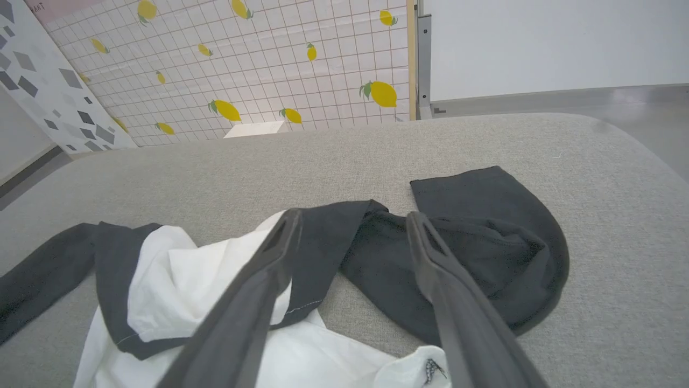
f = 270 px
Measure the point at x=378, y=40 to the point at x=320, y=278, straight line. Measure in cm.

My estimate is 71 cm.

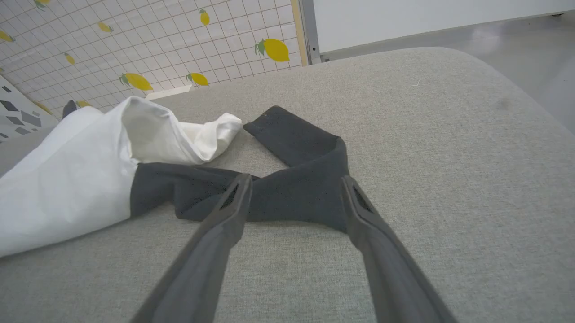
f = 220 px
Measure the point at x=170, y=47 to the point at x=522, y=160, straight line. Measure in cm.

My estimate is 93 cm.

